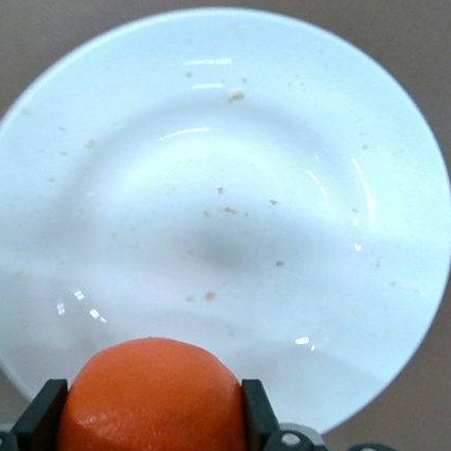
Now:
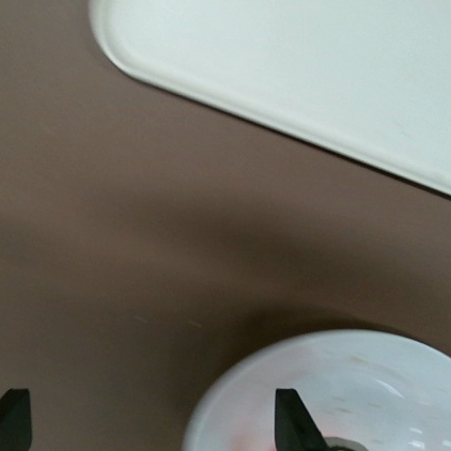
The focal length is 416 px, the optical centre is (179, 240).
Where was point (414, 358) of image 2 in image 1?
[311, 92]
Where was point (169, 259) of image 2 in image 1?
out of view
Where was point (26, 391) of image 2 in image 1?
on the gripper
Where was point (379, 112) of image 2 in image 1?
out of view
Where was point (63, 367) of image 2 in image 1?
out of view
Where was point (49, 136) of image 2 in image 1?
out of view
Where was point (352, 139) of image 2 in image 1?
out of view
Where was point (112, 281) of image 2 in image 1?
out of view
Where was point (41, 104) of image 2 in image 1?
out of view
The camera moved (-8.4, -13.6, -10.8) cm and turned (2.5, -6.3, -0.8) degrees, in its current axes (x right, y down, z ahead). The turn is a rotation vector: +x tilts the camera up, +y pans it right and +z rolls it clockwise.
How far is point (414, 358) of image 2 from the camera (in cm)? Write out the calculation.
Same point in image 1: (311, 92)
Lens distortion: small
Corrected for the turn = (311, 92) rotated by (-2.5, 6.3, 0.8) degrees = (363, 109)
Shift in y = 109 - 358 = -249 px
Pixels from centre = 109 - 240 = -131 px
Depth = (focal length * move down - pixels from centre * move ahead) / shift = (416 * (-13.6) - (-131) * (-10.8)) / (-249) = (-5657.6 - 1414.8) / (-249) = -7072.4 / (-249) = 28.4 cm
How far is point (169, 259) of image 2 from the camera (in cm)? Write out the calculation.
Same point in image 1: out of view, so can't triangulate
Depth ~ 29.8 cm
